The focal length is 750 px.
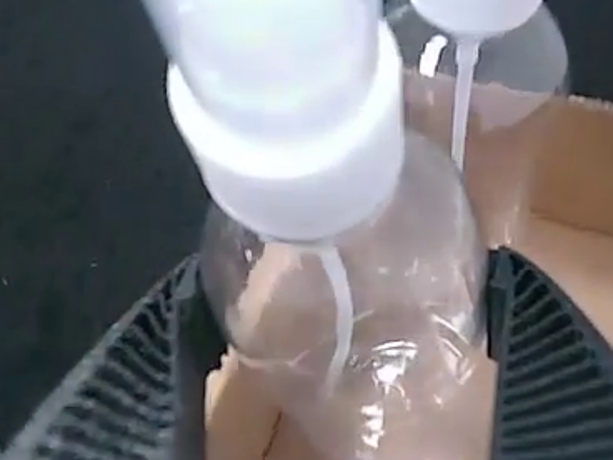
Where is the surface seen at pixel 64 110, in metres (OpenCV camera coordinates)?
(-0.081, -0.040, 0.258)

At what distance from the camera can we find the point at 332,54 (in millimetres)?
69

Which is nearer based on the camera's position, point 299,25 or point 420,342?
point 299,25

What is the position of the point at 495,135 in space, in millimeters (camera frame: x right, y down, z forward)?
(37, -19, 147)

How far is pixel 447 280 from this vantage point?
10.9cm

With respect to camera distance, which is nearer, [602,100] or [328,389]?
[328,389]

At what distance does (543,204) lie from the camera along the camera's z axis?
0.692 ft

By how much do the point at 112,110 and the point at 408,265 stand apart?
0.178 meters

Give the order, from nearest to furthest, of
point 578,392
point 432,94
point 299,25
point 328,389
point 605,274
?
point 299,25
point 578,392
point 328,389
point 432,94
point 605,274

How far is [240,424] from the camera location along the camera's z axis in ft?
0.540

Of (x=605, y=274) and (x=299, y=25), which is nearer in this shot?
(x=299, y=25)

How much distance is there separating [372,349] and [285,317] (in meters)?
0.015

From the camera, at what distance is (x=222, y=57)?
2.62 inches

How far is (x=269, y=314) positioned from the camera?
4.20 inches

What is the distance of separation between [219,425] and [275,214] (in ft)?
0.253

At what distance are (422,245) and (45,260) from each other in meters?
0.154

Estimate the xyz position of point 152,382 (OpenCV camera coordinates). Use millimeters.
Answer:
(-19, 19, 97)

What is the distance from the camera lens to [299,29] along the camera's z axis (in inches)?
2.53

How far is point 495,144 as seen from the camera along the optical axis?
0.149 metres

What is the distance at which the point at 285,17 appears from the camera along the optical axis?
6.3cm

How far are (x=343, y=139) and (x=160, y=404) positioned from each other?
0.133 ft

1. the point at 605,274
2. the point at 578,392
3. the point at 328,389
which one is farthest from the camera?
the point at 605,274
